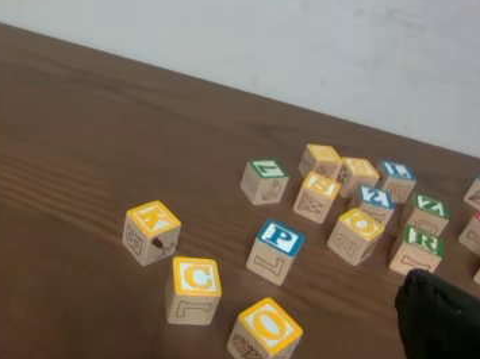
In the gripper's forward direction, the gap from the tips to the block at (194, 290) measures 5.1in.
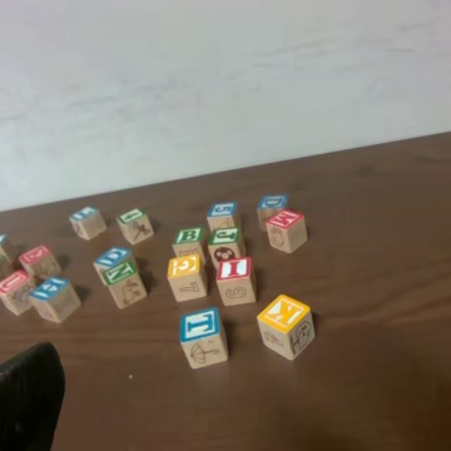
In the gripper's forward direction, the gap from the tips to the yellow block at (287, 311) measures 7.0in.
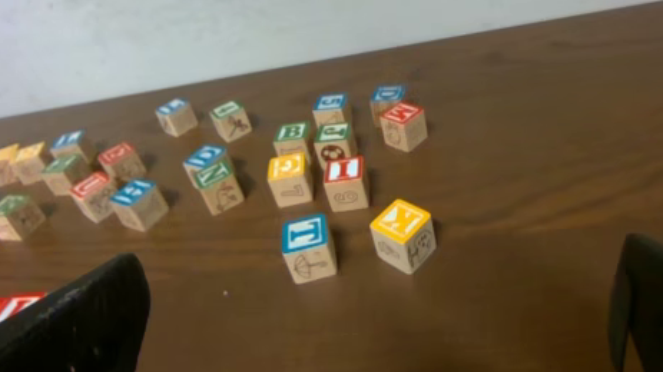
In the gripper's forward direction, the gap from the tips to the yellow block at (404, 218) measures 7.0in.
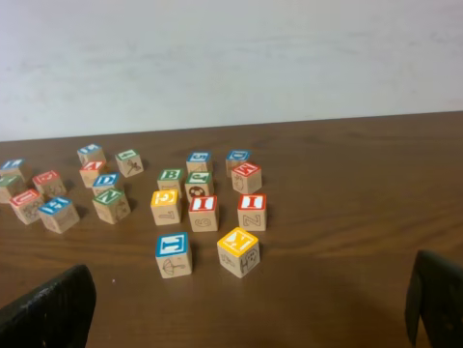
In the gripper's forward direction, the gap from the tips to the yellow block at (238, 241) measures 7.0in.
